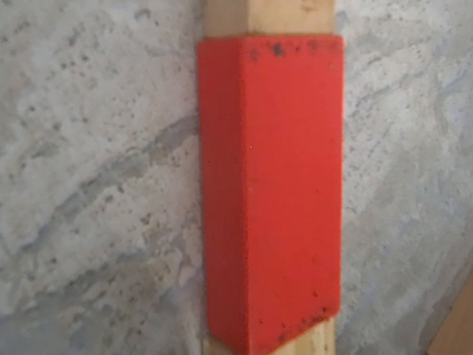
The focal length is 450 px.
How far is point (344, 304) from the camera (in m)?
0.127
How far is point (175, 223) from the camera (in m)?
0.092
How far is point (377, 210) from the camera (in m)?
0.132
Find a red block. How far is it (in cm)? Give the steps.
Position in the image: (270, 81)
Edges: (270, 36), (273, 349)
Size in the image = √((273 - 270)² + (349 - 36)²) = 313 px
Actual size ≈ 5.8 cm
Distance from the camera = focal length · actual size / size in the image = 450 · 5.8 / 313 = 8.3 cm
